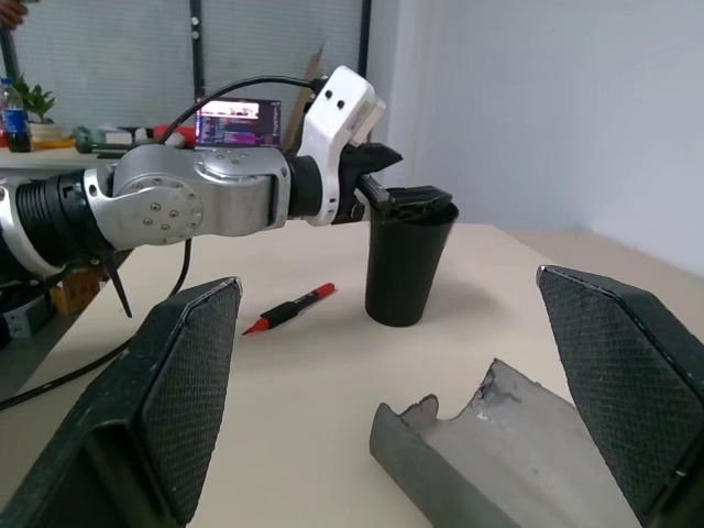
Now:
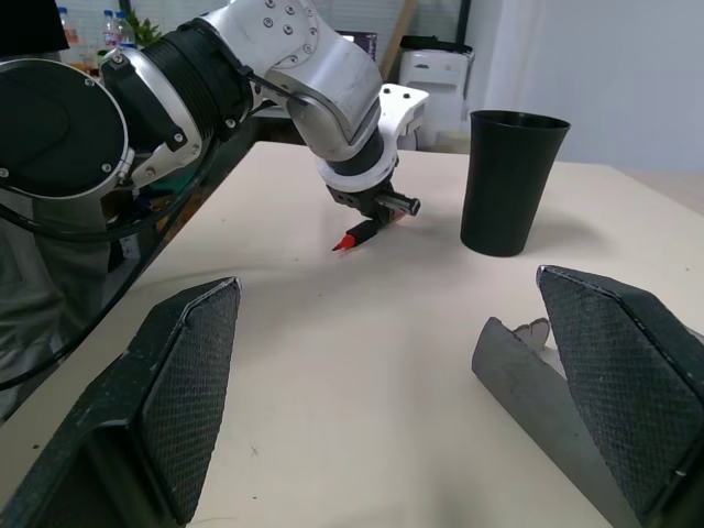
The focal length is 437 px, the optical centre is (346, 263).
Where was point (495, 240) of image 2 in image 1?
[395, 313]
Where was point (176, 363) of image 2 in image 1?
on the gripper
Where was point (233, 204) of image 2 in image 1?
[133, 289]
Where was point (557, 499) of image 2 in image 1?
out of view
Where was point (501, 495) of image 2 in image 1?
out of view
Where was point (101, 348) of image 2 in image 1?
out of view
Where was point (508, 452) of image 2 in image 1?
out of view
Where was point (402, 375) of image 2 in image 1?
[304, 467]
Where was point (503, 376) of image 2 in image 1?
[396, 459]
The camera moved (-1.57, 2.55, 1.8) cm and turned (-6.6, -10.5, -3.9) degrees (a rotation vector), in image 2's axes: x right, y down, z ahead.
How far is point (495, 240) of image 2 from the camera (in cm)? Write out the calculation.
In image 1: (395, 313)
Lens distortion: small
Corrected for the turn = (395, 313) rotated by (6.6, 10.5, 3.9) degrees = (476, 269)
Disparity in y = 269 - 240 = 29 px
Pixels from centre = 269 - 263 = 6 px
Depth = (focal length · move down - pixels from centre · move ahead) / disparity = (437 · 2.55 - 6 · 1.8) / 29 = (1114.35 - 10.8) / 29 = 1103.55 / 29 = 38.1 cm
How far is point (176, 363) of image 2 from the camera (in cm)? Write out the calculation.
In image 1: it moves with the camera, so can't triangulate
Estimated depth ≈ 6.6 cm
